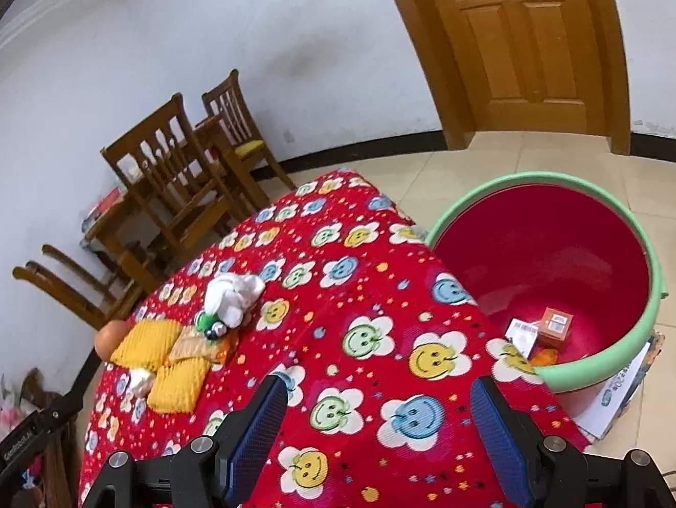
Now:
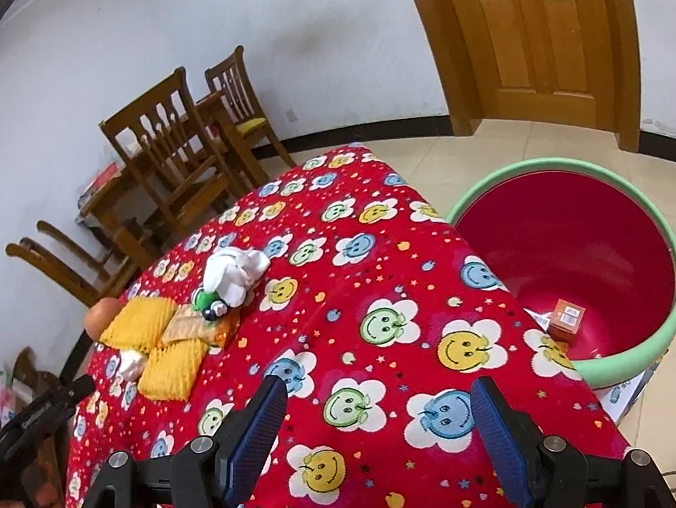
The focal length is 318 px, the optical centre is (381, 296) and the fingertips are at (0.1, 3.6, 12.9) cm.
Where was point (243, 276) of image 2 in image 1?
[240, 300]
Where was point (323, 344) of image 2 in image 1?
[310, 359]
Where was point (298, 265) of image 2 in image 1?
[290, 287]
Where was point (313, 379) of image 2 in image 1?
[302, 389]
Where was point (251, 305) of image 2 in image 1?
[249, 326]
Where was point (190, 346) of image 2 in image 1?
[194, 363]
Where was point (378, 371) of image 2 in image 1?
[357, 380]
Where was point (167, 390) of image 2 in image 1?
[174, 404]
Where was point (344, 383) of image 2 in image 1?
[328, 392]
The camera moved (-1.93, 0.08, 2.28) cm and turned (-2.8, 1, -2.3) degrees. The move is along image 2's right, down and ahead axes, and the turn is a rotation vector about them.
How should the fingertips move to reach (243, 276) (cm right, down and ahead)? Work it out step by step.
In image 1: (240, 300)
Lens distortion: too large to triangulate
Depth ≈ 24.0 cm
Right of the camera ≈ -11.2 cm
Down from the camera ≈ -1.6 cm
Offset = (right, down, depth) - fingertips = (-11.2, -1.6, 24.0) - (0.1, 3.6, 12.9) = (-11.3, -5.2, 11.1) cm
Is that point where the fingertips would close? no
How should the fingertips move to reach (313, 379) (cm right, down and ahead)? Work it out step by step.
In image 1: (302, 389)
Lens distortion: too large to triangulate
Depth ≈ 19.2 cm
Right of the camera ≈ -4.3 cm
Down from the camera ≈ 5.2 cm
Offset = (right, down, depth) - fingertips = (-4.3, 5.2, 19.2) - (0.1, 3.6, 12.9) = (-4.4, 1.6, 6.3) cm
Is that point where the fingertips would close? no
